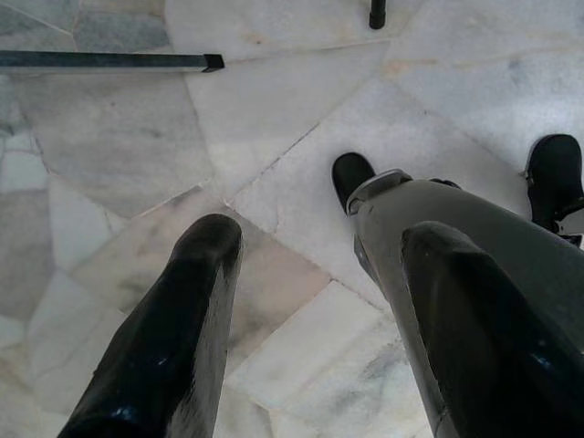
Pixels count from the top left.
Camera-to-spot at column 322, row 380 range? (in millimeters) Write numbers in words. six hundred ninety-four millimetres
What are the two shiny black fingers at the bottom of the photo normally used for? Gripping and picking up objects
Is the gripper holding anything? No, there is nothing between the two black fingers.
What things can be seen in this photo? Two black gripper fingers, a grey tube-like part, some black-tipped parts, a dark bar and a marble floor are in view.
